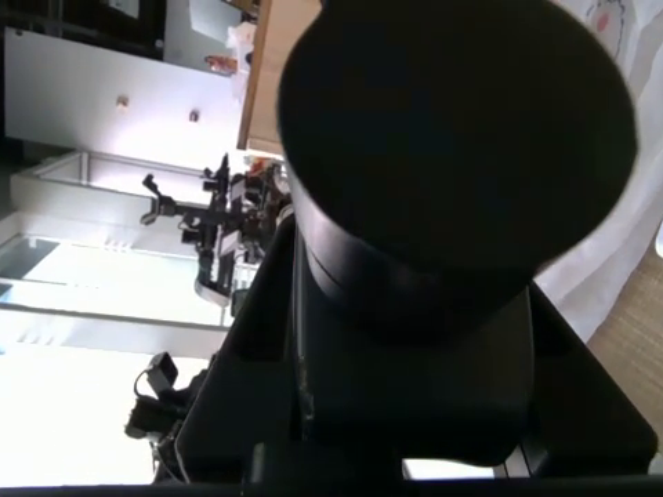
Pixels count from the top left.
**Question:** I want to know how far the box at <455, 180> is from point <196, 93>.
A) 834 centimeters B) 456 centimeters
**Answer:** B

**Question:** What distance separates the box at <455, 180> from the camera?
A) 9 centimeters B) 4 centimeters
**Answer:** B

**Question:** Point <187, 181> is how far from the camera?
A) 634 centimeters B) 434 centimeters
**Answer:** B

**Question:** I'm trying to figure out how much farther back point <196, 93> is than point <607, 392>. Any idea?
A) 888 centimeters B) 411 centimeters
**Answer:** B

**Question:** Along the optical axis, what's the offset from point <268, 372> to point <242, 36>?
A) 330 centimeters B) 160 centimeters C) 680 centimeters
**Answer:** B

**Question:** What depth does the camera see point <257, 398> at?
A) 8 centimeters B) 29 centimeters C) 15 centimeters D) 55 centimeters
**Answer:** A

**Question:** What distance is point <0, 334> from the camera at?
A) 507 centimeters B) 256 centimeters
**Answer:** B

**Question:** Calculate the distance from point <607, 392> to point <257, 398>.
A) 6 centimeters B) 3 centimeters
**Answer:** A

